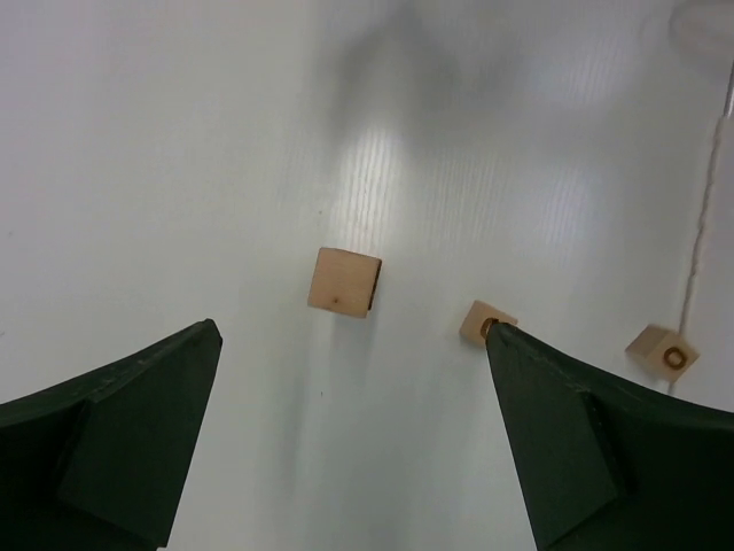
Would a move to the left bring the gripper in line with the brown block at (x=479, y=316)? Nope.
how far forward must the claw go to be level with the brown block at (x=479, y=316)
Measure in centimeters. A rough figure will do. 11 cm.
